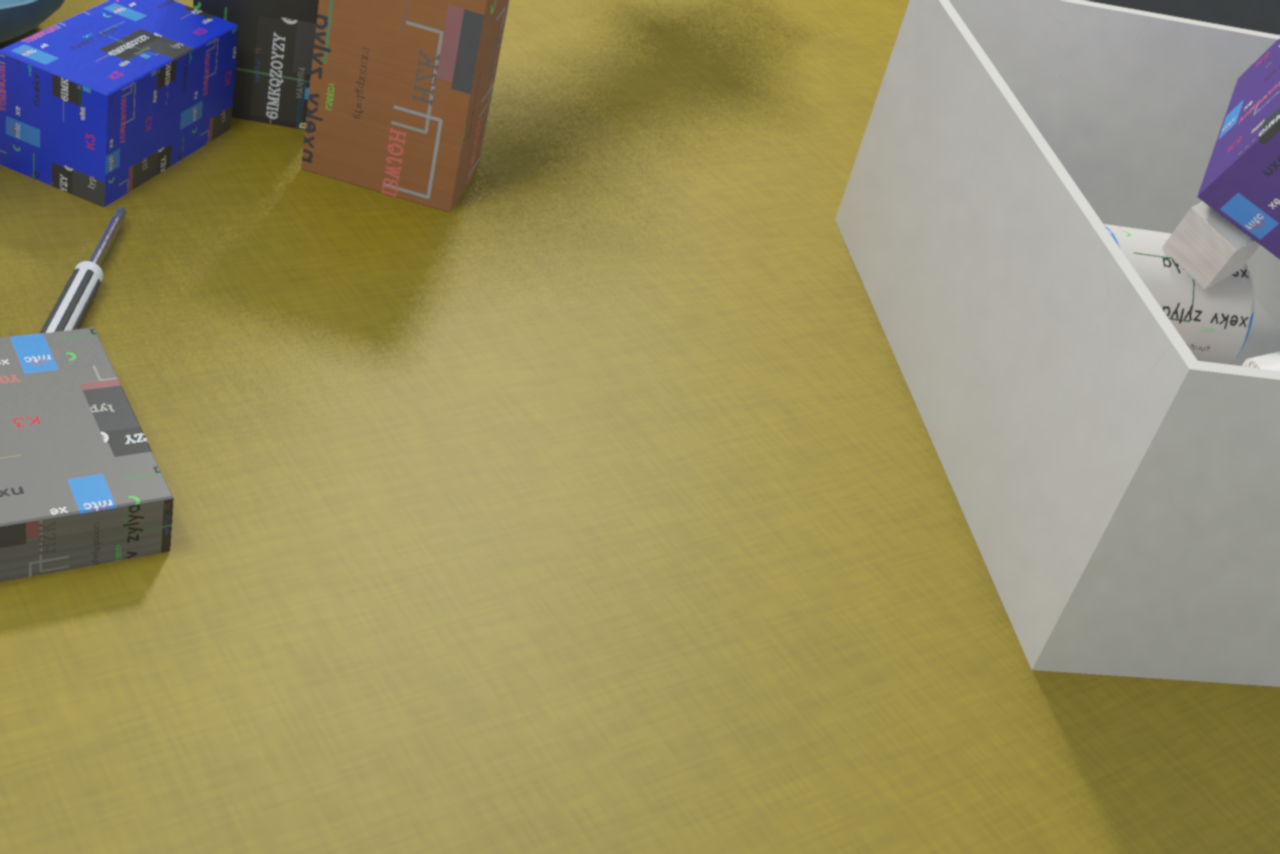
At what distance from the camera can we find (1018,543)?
74.4 cm

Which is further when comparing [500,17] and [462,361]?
[500,17]

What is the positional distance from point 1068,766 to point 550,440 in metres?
0.284

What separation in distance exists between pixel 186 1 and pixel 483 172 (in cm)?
26.7

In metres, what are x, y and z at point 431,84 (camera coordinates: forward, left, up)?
(0.884, 0.116, 0.191)

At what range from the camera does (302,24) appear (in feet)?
3.041

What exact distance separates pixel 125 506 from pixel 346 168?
0.347 meters

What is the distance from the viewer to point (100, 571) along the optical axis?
0.640m

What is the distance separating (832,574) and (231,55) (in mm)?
465

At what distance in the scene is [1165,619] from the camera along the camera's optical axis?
2.331ft

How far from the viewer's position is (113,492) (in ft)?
2.078

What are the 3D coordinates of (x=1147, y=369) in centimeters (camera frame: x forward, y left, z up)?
(65.1, -20.8, 2.4)

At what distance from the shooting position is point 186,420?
72.7cm

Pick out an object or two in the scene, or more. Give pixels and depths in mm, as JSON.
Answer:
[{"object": "screwdriver", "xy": [82, 284], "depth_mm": 767}]

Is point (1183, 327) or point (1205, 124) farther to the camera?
point (1205, 124)

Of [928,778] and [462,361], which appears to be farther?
[462,361]

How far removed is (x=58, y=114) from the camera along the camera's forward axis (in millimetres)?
829

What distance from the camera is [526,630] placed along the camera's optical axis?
668 millimetres
